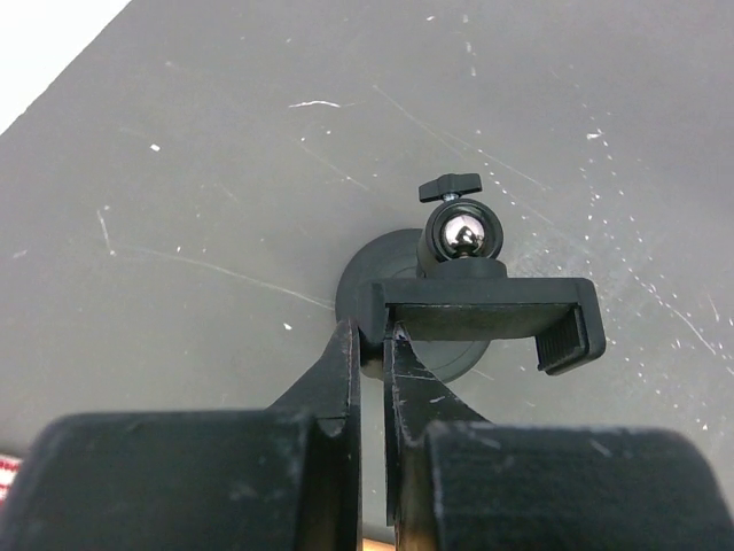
Question: Tell me which of the spot at (689, 428) and the spot at (44, 256) sits nearer to the lens.
Answer: The spot at (689, 428)

Question: Tell me which of the spot at (210, 131) and the spot at (704, 347) sits nearer to the lens.
Answer: The spot at (704, 347)

Question: What's the camera's distance to the spot at (504, 405), in centimetres?
Answer: 31.0 cm

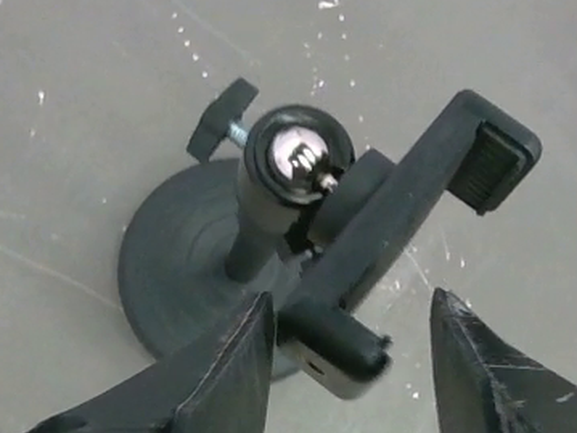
Question: Tell me which of the spot at (352, 111) and the spot at (466, 371) sits nearer to the lens.
Answer: The spot at (466, 371)

Question: What's the camera's distance to the spot at (192, 272), in centimetres?
Answer: 30.4 cm

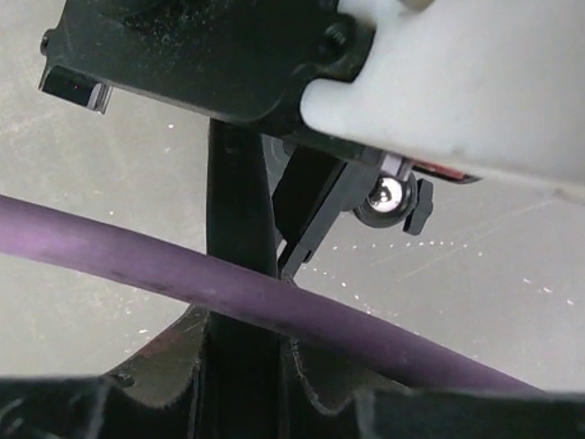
Question: Tell me which of the spot at (552, 351) and the spot at (344, 111) sits nearer to the lens.
Answer: The spot at (344, 111)

Question: What's the camera's distance to the spot at (356, 54), in centimetres?
Answer: 5.2 cm

